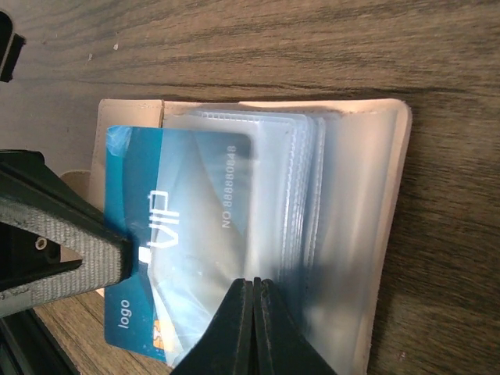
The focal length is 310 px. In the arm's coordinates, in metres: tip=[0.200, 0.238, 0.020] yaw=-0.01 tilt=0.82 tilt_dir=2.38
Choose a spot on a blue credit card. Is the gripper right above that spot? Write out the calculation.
Blue credit card: at (177, 183)
Where the gripper would land: (272, 290)
Error right in the image ≈ -0.025 m
Error up in the image ≈ 0.037 m
Image right, in the arm's axes = (cos(yaw), sin(yaw)) = (cos(-0.01), sin(-0.01)) = (1.000, -0.010)
Image up, in the arm's axes = (-sin(yaw), cos(yaw)) = (0.010, 1.000)
Move = error right × image right + error up × image up = -0.025 × (1.000, -0.010) + 0.037 × (0.010, 1.000) = (-0.025, 0.037) m
Goal = tip + move = (0.200, 0.238) + (-0.025, 0.037) = (0.175, 0.275) m
Length of the move = √((-0.025)² + 0.037²) = 0.045 m
Lined up (within 0.02 m)? 0.045 ≥ 0.02, so no
